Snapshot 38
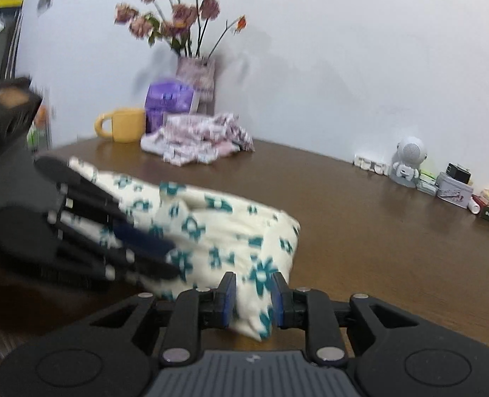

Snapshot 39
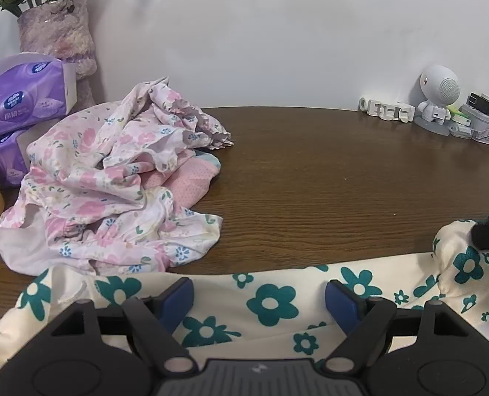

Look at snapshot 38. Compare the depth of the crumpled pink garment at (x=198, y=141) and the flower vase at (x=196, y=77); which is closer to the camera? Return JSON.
{"answer": "crumpled pink garment"}
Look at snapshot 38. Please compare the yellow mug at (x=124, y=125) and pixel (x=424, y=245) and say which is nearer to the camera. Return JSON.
{"answer": "pixel (x=424, y=245)"}
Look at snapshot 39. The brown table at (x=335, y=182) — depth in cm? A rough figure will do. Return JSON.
{"answer_cm": 26}
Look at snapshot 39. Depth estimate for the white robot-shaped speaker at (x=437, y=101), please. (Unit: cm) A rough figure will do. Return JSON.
{"answer_cm": 40}
